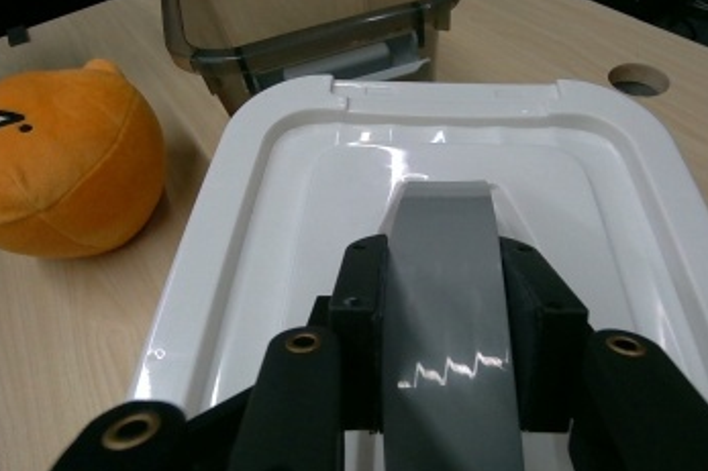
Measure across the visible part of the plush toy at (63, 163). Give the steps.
Actual span ≈ 12.0 cm
Opposite edges: (63, 70), (63, 255)
Apparent span = 255 − 70 = 185 px
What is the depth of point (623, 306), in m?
0.121
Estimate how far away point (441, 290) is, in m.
0.085
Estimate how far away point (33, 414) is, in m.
0.249
